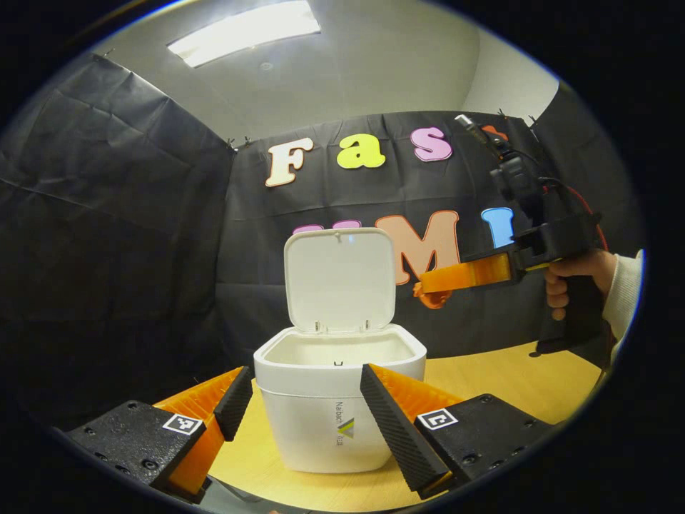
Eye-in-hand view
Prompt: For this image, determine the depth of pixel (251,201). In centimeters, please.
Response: 101.5 centimeters

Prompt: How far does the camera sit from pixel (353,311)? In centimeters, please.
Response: 38.5 centimeters

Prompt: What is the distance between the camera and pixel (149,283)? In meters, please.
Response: 0.553 meters

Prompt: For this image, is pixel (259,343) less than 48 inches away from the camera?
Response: yes

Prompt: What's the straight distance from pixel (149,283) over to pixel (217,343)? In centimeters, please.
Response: 53.1 centimeters

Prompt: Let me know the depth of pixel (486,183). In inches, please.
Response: 30.6 inches

